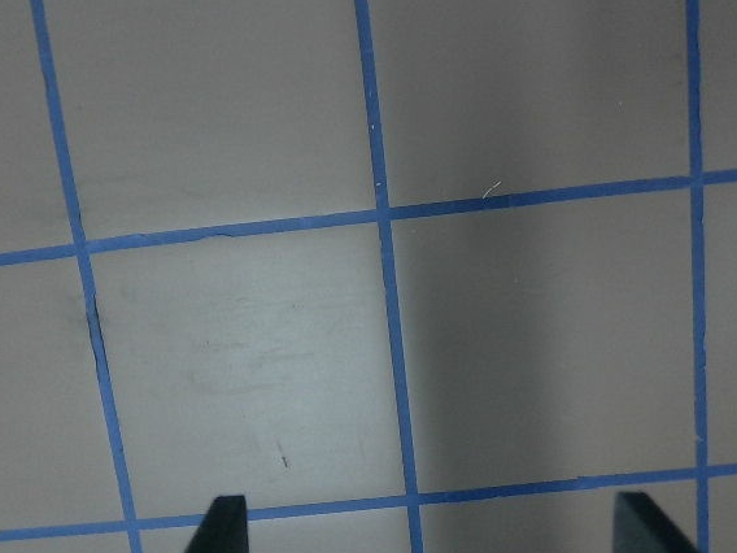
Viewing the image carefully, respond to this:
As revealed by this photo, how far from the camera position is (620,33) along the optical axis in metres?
0.444

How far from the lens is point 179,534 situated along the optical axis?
1.686ft

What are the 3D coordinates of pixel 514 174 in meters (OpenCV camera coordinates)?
(0.112, -0.078, 0.461)

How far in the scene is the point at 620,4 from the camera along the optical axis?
0.441m

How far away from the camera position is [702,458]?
48.6 cm

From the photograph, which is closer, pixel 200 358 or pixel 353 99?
pixel 353 99

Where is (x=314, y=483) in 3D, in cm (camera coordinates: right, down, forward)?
(-4.5, 17.4, 50.3)

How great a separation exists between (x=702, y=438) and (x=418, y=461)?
23.4cm

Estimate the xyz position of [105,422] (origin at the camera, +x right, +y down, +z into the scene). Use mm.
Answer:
(-219, 122, 502)

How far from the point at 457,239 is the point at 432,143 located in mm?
76

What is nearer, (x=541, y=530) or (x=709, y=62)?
(x=709, y=62)

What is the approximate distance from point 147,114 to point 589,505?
1.562 ft

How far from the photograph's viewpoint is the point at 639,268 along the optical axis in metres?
0.467

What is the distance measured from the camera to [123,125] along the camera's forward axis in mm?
468

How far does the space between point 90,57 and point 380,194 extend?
9.55 inches

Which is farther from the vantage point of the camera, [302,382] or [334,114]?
[302,382]

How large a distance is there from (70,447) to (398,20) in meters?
0.435

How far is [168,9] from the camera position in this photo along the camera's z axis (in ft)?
1.491

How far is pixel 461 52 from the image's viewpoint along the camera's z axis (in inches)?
17.74

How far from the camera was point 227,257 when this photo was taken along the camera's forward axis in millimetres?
479

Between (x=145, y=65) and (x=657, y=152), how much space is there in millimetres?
394
